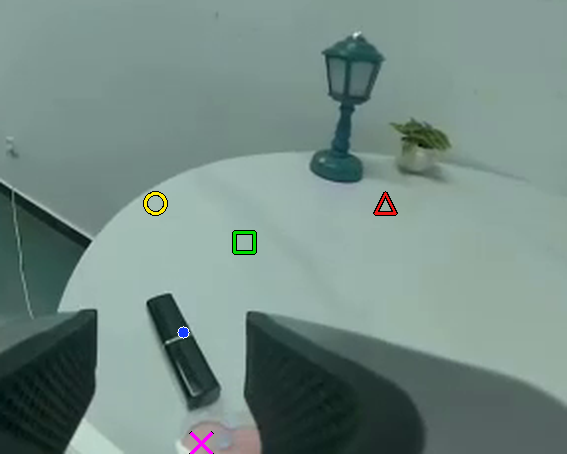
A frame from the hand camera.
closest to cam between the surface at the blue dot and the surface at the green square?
the surface at the blue dot

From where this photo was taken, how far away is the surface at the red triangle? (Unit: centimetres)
41.3 centimeters

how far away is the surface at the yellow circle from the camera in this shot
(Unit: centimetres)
33.0 centimeters

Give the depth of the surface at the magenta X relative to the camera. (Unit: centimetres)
15.3 centimeters

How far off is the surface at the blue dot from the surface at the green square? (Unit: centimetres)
12.8 centimeters

